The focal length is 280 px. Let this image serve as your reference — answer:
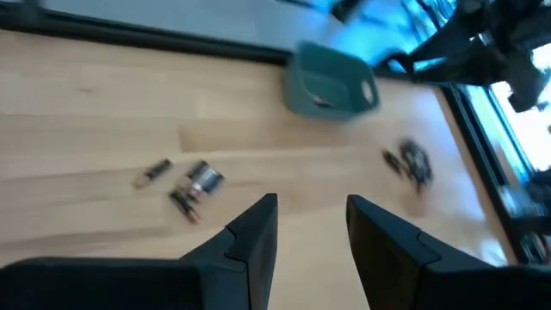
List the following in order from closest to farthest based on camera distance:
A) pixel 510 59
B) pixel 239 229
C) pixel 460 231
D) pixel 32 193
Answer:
pixel 239 229
pixel 32 193
pixel 510 59
pixel 460 231

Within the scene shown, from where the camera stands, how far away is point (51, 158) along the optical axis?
0.268m

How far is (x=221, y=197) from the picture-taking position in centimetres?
33.4

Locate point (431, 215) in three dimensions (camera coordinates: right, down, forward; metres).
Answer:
(0.279, 0.105, 0.502)

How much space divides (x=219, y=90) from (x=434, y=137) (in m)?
0.472

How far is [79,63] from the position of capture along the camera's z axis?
0.311 m

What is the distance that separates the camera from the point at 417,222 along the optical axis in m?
0.477

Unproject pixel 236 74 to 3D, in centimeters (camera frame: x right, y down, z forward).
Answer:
(-6.1, -12.2, 40.8)

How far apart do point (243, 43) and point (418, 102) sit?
42.1 cm

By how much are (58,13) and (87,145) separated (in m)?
0.156

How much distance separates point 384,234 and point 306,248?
30.8 centimetres

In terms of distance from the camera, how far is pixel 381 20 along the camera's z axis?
2509 millimetres

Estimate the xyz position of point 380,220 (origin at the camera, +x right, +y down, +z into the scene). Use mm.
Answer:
(29, 18, 79)

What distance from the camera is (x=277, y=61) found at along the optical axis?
0.447 metres

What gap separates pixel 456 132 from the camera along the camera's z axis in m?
0.653

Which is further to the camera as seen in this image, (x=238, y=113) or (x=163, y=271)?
(x=238, y=113)

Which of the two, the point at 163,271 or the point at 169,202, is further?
the point at 169,202

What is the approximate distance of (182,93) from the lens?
35.8 centimetres

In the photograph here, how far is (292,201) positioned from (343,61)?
25.4cm

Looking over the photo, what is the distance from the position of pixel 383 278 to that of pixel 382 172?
0.438 m

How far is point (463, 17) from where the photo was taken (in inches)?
12.44

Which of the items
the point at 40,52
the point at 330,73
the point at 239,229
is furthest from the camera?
the point at 330,73

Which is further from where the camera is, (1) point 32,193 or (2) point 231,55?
(2) point 231,55
